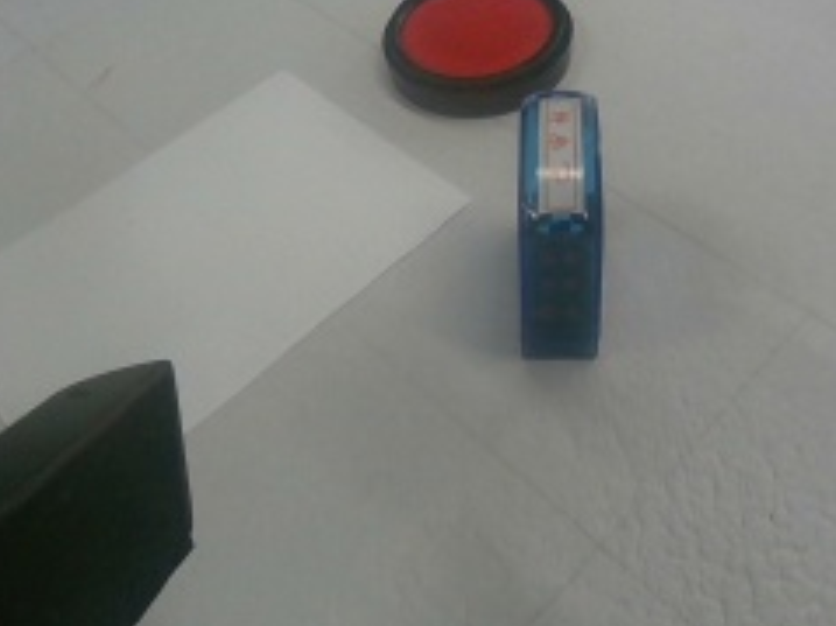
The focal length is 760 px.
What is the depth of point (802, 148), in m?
0.25
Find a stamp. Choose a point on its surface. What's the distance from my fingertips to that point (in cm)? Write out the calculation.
Where the fingertips would meet: at (551, 385), depth ≈ 11.2 cm
Stamp: at (557, 229), depth ≈ 17.1 cm
Forward = object depth - fingertip depth = 17.1 - 11.2 = 5.9 cm
Right of the fingertips ≈ 0.6 cm
Down from the fingertips ≈ -3.2 cm
Straight-line distance = sqrt(forward^2 + right^2 + down^2) = sqrt(5.9^2 + 0.6^2 + (-3.2)^2) = 6.7 cm
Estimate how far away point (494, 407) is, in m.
0.21
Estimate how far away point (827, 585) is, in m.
0.18
